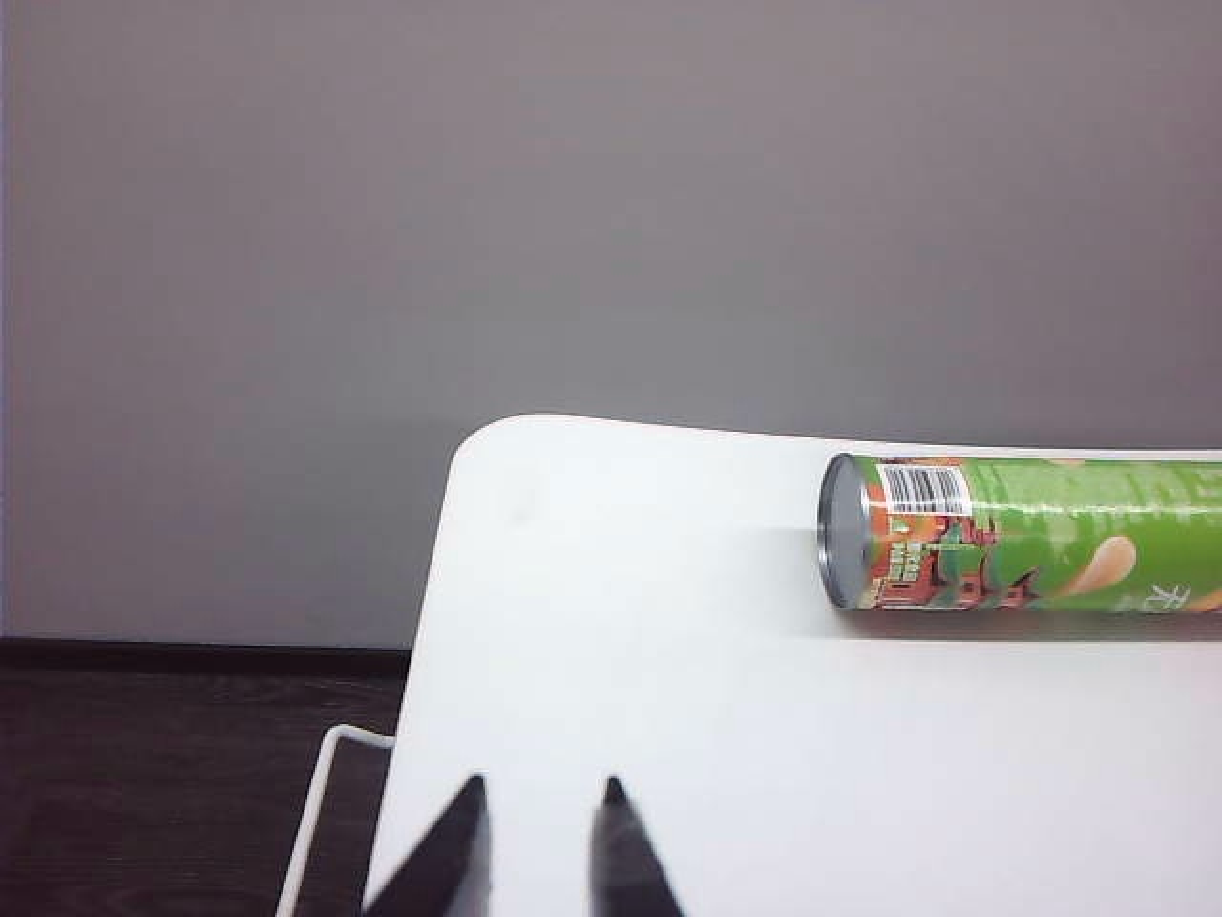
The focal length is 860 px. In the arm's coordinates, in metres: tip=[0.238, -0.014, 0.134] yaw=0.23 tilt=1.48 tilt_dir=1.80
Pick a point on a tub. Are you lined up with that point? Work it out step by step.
Tub: at (1032, 535)
Spot straight below the gripper: below the image
Offset right in the image: about 0.165 m
Offset up in the image: about 0.207 m
Image right, in the arm's axes = (cos(yaw), sin(yaw)) = (cos(0.23), sin(0.23)) = (0.974, 0.228)
Image up, in the arm's axes = (-sin(yaw), cos(yaw)) = (-0.228, 0.974)
Move = offset right * image right + offset up * image up = 0.165 * (0.974, 0.228) + 0.207 * (-0.228, 0.974) = (0.114, 0.239) m
Goal = tip + move = (0.238, -0.014) + (0.114, 0.239) = (0.352, 0.225) m
Length of the move = sqrt(0.114^2 + 0.239^2) = 0.265 m
Lined up (within 0.02 m)? 0.265 >= 0.02, so no
